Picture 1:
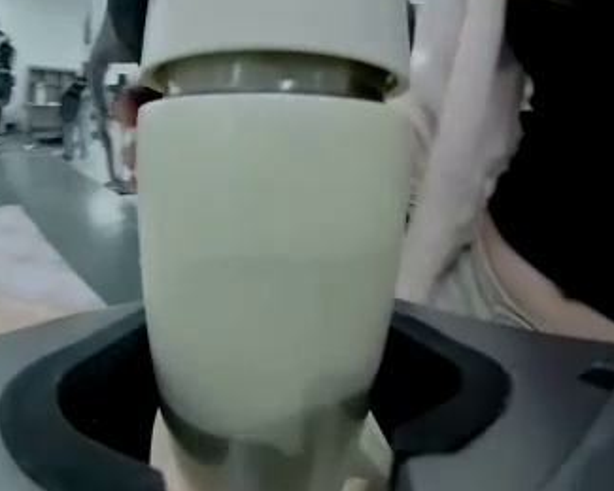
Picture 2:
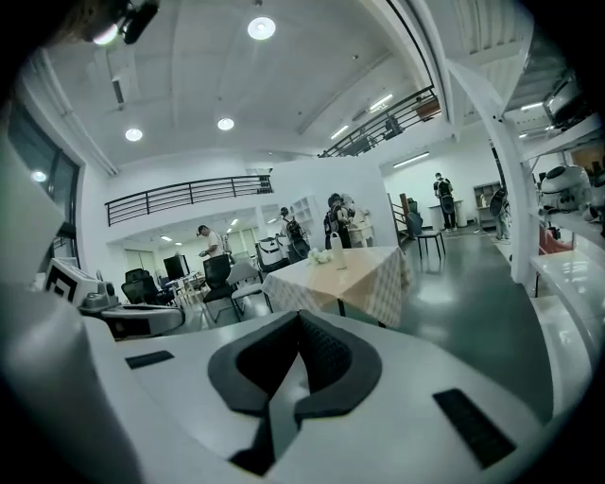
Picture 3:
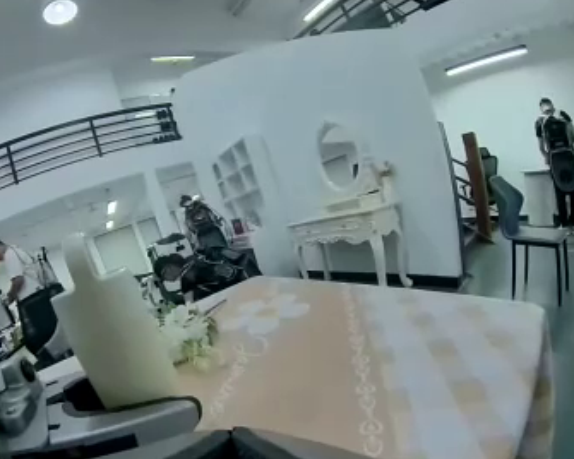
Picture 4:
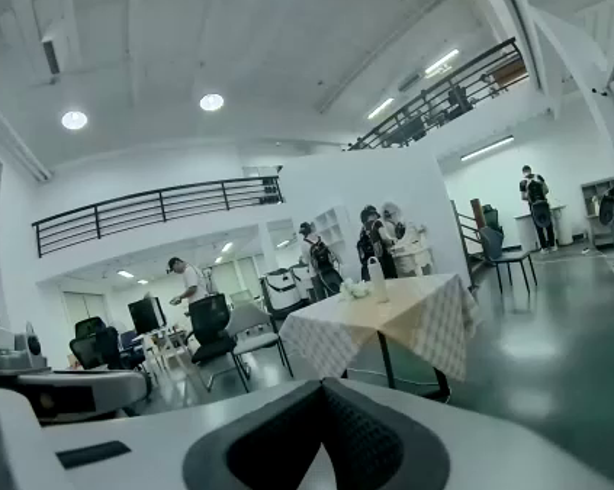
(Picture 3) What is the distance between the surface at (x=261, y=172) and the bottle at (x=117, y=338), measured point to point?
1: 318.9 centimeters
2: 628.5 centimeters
1
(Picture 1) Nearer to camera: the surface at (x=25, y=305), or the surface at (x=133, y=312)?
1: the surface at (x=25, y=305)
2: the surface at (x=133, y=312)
2
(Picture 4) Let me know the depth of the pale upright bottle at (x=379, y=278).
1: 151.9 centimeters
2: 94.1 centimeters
2
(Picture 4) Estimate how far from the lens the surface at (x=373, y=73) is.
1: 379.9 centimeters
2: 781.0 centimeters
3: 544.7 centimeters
3
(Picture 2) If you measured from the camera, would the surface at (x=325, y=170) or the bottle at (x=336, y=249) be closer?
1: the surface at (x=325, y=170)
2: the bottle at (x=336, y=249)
2
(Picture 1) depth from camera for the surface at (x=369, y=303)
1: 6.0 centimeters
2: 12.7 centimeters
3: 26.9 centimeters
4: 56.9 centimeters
1
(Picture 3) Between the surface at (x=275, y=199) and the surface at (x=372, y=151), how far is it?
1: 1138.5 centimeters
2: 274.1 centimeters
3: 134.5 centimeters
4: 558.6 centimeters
3
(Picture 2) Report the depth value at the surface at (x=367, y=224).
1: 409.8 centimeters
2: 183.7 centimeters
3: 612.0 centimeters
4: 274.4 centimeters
4
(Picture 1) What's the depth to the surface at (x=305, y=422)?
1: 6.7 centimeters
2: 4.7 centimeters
1
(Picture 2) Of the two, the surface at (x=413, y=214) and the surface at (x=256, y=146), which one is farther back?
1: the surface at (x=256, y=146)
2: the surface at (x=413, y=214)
1
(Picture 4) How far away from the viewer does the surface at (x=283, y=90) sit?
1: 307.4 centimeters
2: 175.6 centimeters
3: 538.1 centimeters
3
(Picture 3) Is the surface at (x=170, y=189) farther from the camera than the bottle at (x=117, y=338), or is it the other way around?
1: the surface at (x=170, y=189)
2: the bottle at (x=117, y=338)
1
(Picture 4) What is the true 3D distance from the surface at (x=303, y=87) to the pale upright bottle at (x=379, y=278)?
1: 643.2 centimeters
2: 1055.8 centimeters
1
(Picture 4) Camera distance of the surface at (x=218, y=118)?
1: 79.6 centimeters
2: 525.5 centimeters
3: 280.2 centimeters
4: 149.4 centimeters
2
